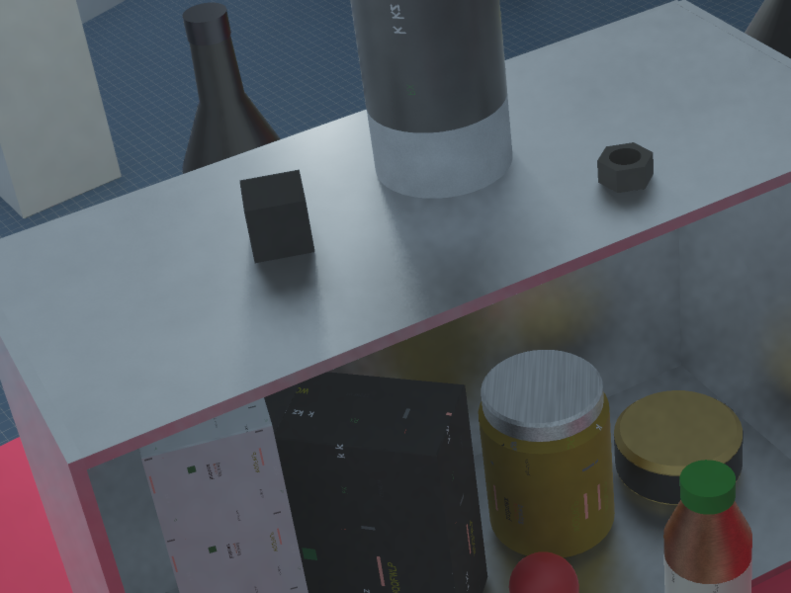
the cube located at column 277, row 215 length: 43 millimeters
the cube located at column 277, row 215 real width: 31 millimeters
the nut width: 28 millimeters
